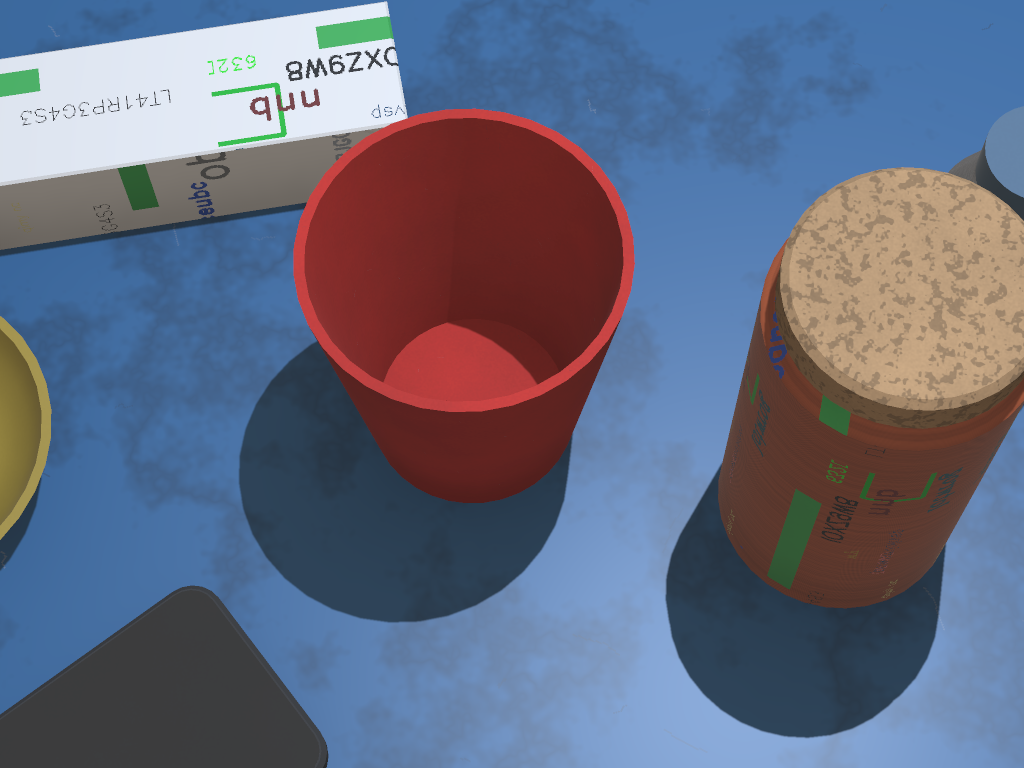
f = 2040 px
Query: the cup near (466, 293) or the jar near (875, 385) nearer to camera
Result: The jar
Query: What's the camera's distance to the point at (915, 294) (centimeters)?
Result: Approx. 48.9 cm
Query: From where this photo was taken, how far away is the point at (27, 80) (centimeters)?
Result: Approx. 64.4 cm
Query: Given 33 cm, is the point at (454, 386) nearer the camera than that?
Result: No
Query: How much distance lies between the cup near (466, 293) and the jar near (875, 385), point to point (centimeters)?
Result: Approx. 18.9 cm
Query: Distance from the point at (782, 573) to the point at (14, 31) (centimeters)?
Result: Approx. 32.3 cm
